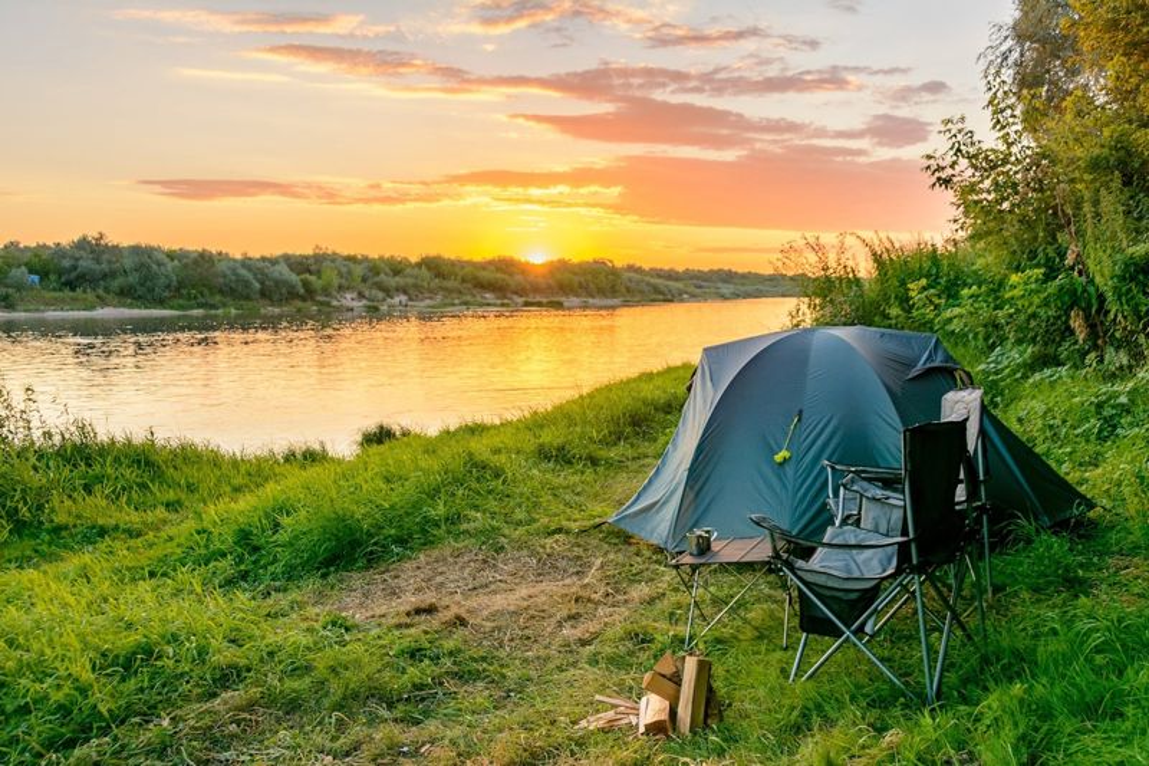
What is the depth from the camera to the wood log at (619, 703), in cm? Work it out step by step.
Opposite edges: (594, 699), (638, 705)
Real size across the line of sight ≈ 20.0 cm
Apparent size = √((638 − 594)² + (705 − 699)²) = 44 px
Focal length ≈ 810 px
Depth = focal length × real size ÷ apparent size = 810 × 20.0 ÷ 44 = 368.2 cm
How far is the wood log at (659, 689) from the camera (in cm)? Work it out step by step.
Opposite edges: (643, 677), (679, 696)
Real size across the line of sight ≈ 17.5 cm
Apparent size = √((679 − 643)² + (696 − 677)²) = 41 px
Depth = focal length × real size ÷ apparent size = 810 × 17.5 ÷ 41 = 345.7 cm
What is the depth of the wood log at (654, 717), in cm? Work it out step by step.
Opposite edges: (654, 693), (654, 735)
Real size across the line of sight ≈ 17.4 cm
Apparent size = 735 − 693 = 42 px
Depth = focal length × real size ÷ apparent size = 810 × 17.4 ÷ 42 = 335.6 cm
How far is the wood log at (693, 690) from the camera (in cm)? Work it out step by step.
Opposite edges: (698, 656), (688, 734)
Real size across the line of sight ≈ 32.5 cm
Apparent size = √((698 − 688)² + (734 − 656)²) = 79 px
Depth = focal length × real size ÷ apparent size = 810 × 32.5 ÷ 79 = 333.2 cm
